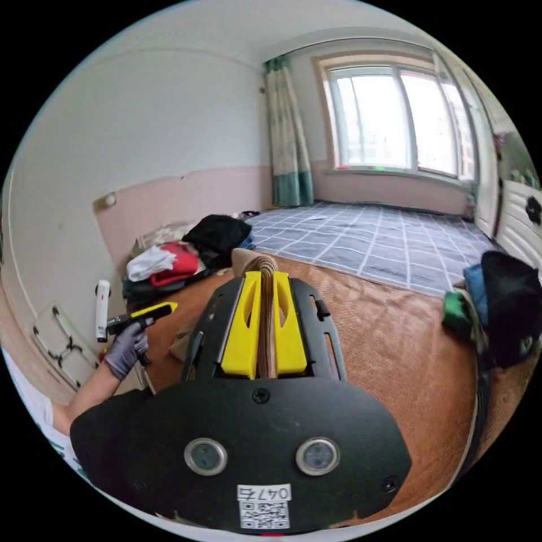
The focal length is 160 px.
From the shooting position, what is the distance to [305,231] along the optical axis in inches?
47.58

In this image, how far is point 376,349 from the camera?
0.345 meters

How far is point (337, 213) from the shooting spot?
161.2 cm

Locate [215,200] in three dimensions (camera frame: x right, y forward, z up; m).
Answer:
(-0.683, 1.707, 0.902)

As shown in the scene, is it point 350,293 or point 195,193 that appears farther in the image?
point 195,193

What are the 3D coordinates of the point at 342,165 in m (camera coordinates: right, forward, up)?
(1.068, 1.938, 1.680)

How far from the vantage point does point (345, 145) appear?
181.4 cm

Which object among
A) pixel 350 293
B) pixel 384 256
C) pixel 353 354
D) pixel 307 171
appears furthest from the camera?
pixel 307 171

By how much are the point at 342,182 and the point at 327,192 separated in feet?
0.950

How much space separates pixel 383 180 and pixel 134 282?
2.670 meters

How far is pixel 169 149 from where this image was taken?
1.093m

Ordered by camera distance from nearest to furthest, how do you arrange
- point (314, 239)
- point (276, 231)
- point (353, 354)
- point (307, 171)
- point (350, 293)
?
point (353, 354), point (350, 293), point (314, 239), point (276, 231), point (307, 171)

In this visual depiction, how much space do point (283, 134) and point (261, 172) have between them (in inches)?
27.66

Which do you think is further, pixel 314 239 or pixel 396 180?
pixel 396 180

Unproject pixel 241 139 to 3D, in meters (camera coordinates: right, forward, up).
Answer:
(-0.431, 1.663, 1.864)

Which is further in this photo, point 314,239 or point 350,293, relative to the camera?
point 314,239

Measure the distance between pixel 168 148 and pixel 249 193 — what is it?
1.228m

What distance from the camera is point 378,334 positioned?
0.383 m

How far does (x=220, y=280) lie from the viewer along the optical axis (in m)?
0.757

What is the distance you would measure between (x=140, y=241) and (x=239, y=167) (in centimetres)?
156.5

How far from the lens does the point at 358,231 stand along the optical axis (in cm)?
109.1

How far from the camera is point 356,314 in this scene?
46.2 cm

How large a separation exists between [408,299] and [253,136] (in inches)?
102.60
